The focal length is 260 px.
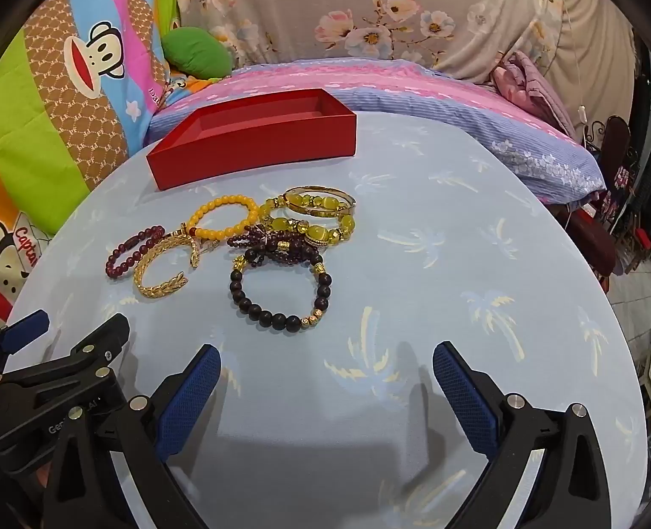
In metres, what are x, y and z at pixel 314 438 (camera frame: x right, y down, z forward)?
(-0.005, 0.078, 0.101)

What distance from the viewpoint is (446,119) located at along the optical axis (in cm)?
45.0

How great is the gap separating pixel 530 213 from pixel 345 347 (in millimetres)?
242

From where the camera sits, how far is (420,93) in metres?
0.49

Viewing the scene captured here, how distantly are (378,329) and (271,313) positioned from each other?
5.9 centimetres

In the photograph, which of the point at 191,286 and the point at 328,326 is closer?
the point at 328,326

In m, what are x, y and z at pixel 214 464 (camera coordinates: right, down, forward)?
(-0.053, 0.093, 0.089)

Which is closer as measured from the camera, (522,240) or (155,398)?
(155,398)

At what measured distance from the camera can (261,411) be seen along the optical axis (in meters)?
0.11

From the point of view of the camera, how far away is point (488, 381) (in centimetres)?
7.4

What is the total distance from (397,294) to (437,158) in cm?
22.1

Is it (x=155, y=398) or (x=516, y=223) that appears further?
(x=516, y=223)

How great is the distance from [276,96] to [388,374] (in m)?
0.45

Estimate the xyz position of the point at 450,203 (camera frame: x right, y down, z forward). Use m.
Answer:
(0.114, -0.057, 0.218)

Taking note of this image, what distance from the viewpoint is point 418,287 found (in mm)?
156

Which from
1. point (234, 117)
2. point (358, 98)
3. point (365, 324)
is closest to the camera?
point (365, 324)

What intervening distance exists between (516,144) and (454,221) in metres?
0.46

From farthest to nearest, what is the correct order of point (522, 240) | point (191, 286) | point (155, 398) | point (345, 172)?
point (345, 172)
point (522, 240)
point (191, 286)
point (155, 398)

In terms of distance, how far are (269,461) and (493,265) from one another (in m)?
0.19

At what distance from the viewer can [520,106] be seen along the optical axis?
2.337 ft

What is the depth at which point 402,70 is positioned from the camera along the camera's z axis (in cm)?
81.4

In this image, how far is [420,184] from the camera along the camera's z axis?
239 millimetres

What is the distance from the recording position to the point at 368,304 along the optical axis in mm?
149
